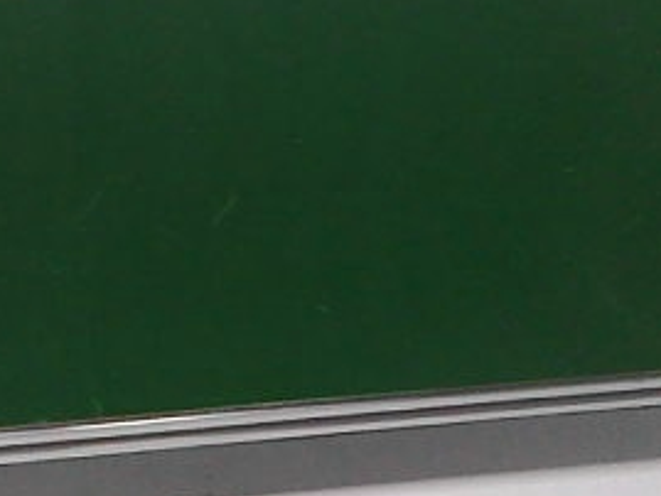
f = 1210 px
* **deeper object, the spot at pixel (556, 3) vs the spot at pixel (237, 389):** the spot at pixel (556, 3)
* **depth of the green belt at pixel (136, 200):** 34.0 cm
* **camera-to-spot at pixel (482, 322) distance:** 33.8 cm
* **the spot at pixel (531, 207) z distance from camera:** 36.1 cm
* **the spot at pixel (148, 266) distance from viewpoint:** 32.9 cm
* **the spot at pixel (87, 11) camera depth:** 37.2 cm
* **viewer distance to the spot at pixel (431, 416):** 33.2 cm
